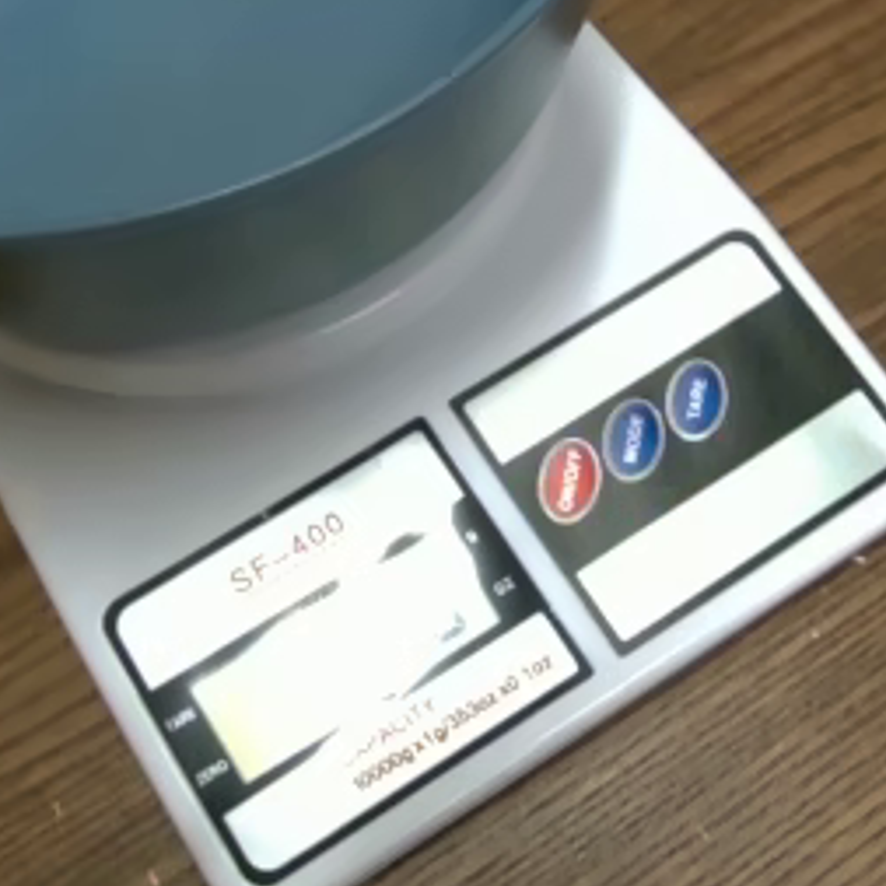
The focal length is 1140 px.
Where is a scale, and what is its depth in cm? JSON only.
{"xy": [400, 520], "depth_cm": 20.4}
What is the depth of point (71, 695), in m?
0.22
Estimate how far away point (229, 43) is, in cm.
22.6
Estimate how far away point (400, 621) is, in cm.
19.9
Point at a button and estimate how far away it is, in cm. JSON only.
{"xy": [698, 383], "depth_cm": 21.2}
